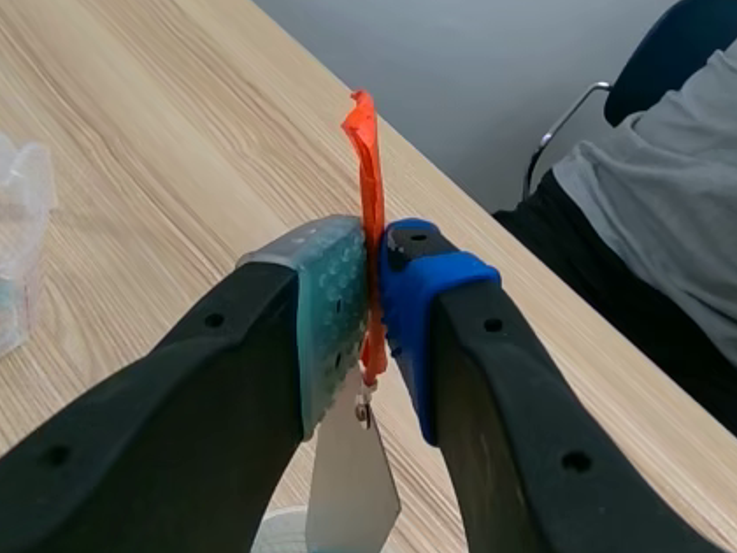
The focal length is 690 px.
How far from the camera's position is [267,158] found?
21.96 inches

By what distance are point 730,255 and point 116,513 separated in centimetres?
72.4

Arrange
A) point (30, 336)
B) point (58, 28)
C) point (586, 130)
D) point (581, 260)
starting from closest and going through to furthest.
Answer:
point (30, 336) < point (58, 28) < point (581, 260) < point (586, 130)

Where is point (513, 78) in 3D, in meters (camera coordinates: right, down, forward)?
(0.216, -0.295, 0.993)

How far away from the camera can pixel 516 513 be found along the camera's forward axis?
0.066m

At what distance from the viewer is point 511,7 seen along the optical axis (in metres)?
0.906

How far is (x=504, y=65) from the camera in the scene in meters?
0.980

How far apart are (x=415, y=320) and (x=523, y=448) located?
4.0 cm

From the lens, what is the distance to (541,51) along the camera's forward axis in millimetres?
957

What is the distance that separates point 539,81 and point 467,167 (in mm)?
201

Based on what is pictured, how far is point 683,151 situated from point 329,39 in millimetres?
515

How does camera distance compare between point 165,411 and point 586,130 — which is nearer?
point 165,411

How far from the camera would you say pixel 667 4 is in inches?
34.74

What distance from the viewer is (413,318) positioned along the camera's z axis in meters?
0.106

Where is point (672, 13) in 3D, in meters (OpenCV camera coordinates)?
(0.379, -0.328, 0.801)

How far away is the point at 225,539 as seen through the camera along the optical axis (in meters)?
0.092

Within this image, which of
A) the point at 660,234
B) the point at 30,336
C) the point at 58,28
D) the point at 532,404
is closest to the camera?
the point at 532,404

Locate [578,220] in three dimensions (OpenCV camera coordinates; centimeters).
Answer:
(24.4, -6.5, 78.0)

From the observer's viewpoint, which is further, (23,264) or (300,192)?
(300,192)

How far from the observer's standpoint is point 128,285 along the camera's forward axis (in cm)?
46.4

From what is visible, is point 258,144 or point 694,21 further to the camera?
point 694,21

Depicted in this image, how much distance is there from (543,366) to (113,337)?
40.0 centimetres
